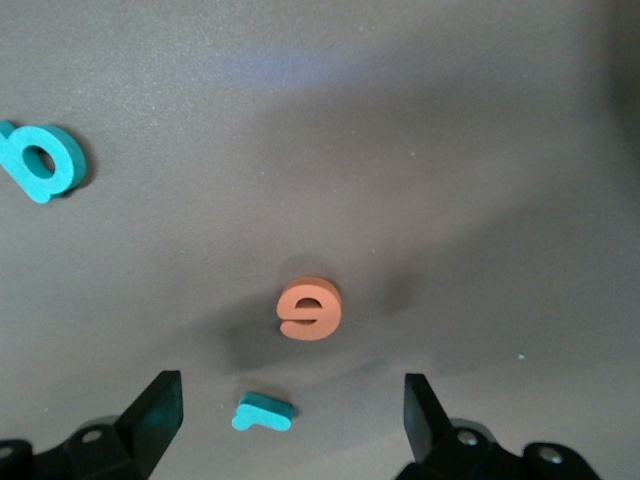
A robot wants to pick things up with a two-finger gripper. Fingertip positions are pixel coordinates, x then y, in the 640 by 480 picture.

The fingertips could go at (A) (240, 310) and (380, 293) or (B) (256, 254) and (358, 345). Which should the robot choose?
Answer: A

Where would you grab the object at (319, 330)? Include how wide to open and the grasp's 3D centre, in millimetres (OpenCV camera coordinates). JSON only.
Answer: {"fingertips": [[253, 306], [367, 309]], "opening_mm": 47, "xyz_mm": [-5, 27, 158]}

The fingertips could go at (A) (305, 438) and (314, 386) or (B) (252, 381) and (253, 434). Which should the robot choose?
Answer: B

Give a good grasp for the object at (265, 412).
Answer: [[261, 377], [265, 437]]

